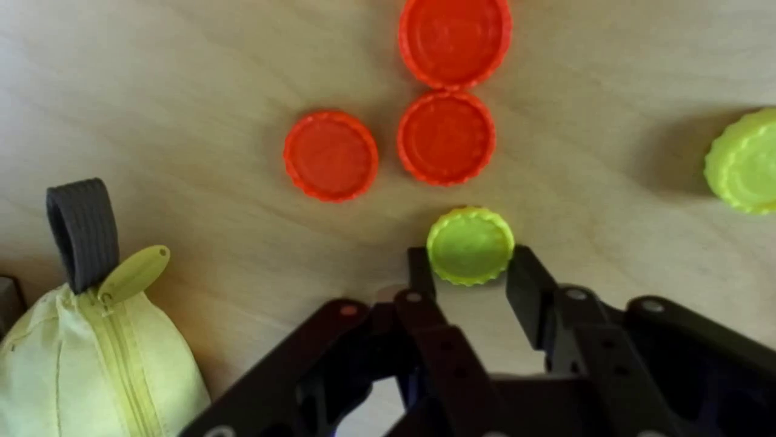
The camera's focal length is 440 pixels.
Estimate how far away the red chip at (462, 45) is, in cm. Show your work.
Physical size: about 3.1 cm
Edges: (399, 45), (508, 45)
Apparent size = 508 - 399 = 109 px
Depth = focal length * physical size / apparent size = 440 * 3.1 / 109 = 12.5 cm
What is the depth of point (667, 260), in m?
0.169
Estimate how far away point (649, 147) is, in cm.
14.6
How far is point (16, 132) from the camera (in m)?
0.160
